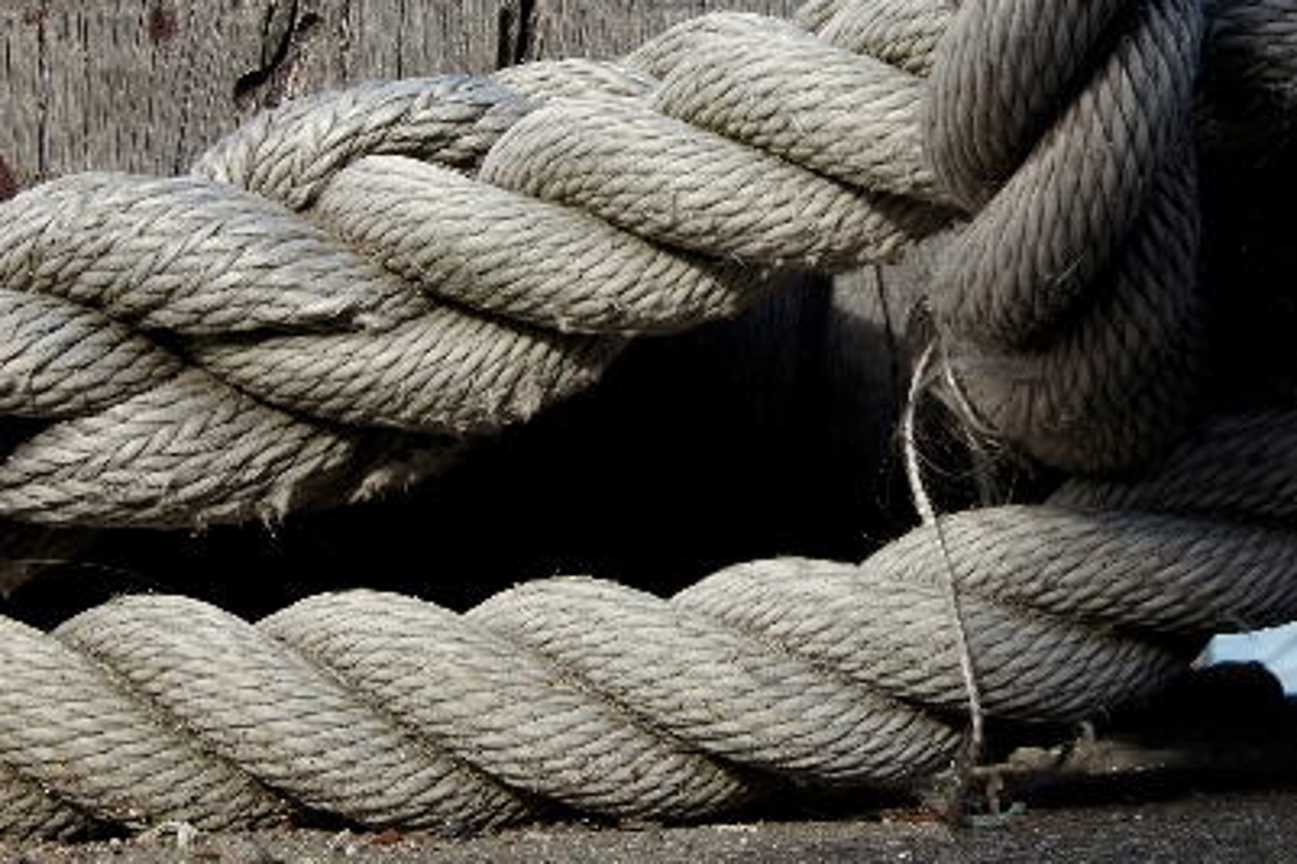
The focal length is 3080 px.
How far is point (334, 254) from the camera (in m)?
0.746
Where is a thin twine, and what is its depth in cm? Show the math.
Location: (952, 597)
Opposite edges: (920, 357), (959, 817)
Size in the image = √((959 - 920)² + (817 - 357)²) = 462 px
True size ≈ 11.0 cm
Distance from the camera = focal length · true size / size in the image = 3080 · 11.0 / 462 = 73.3 cm
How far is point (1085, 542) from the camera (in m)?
0.742
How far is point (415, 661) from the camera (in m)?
0.727
